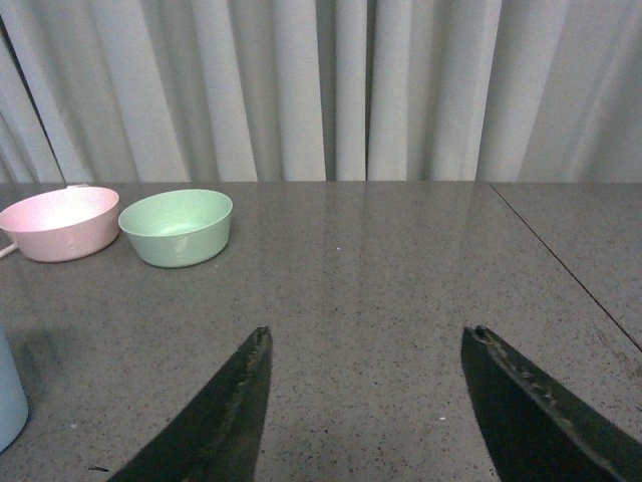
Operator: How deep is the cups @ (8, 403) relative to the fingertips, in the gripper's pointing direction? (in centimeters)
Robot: 8.0 cm
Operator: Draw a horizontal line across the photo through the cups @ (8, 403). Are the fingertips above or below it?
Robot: Above
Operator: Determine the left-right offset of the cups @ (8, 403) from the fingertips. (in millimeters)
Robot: Left 193 mm
